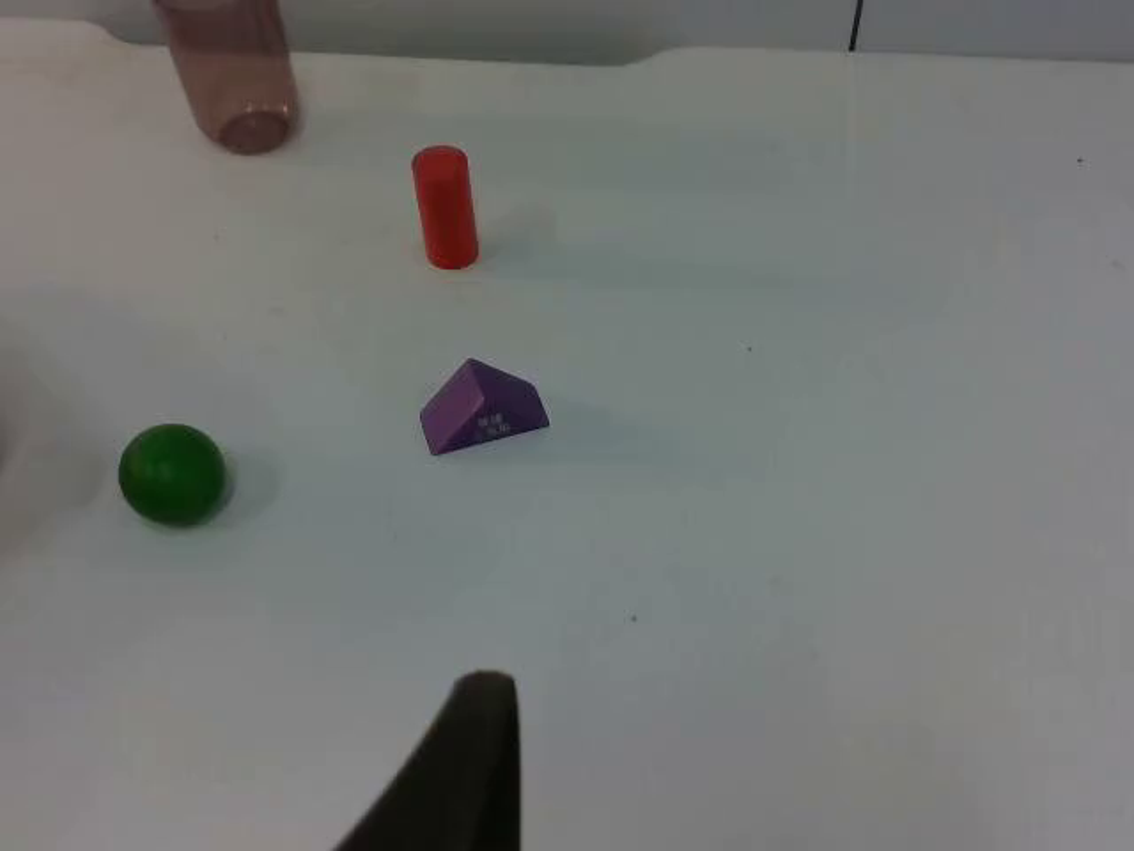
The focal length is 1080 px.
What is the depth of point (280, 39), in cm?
64.1
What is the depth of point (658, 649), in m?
0.437
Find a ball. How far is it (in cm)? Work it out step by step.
Position in the image: (170, 468)
Endpoints: (172, 424), (172, 525)
Size in the image = 525 − 424 = 101 px
Real size ≈ 4.4 cm
Depth = focal length × real size / size in the image = 1080 × 4.4 / 101 = 47.0 cm
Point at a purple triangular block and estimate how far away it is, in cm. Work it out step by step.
Position in the image: (482, 406)
Endpoints: (421, 415), (534, 386)
Size in the image = √((534 − 421)² + (415 − 386)²) = 117 px
Real size ≈ 5.6 cm
Depth = focal length × real size / size in the image = 1080 × 5.6 / 117 = 51.7 cm
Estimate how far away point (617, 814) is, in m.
0.394
